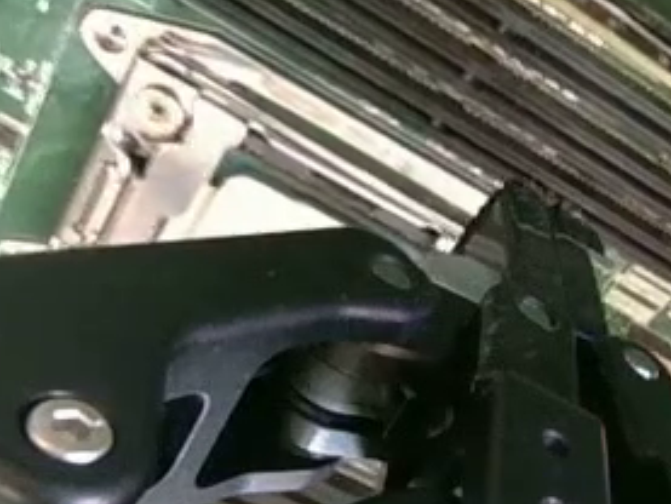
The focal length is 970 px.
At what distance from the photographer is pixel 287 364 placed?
0.106 meters

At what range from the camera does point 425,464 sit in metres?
0.103

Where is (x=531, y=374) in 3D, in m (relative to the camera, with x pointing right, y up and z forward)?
(0.022, -0.013, 0.104)

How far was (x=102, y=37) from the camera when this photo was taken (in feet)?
0.559

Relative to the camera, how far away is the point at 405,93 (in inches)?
6.48

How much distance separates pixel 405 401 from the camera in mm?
110

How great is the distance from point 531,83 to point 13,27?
0.089m

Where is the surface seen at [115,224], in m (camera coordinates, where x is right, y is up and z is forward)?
(-0.040, 0.005, 0.184)

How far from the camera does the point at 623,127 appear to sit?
160 millimetres

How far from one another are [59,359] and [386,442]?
4.4cm

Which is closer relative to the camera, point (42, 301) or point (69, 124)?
point (42, 301)

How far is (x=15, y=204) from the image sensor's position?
0.637 ft

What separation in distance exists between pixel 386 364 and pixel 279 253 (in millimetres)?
17

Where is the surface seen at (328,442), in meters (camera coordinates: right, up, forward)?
(-0.001, -0.021, 0.108)

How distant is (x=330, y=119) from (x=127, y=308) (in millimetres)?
89

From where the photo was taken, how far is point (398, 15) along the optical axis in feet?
0.514

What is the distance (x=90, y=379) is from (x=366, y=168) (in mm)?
102

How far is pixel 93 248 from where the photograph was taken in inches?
3.63

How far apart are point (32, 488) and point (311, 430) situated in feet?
0.144
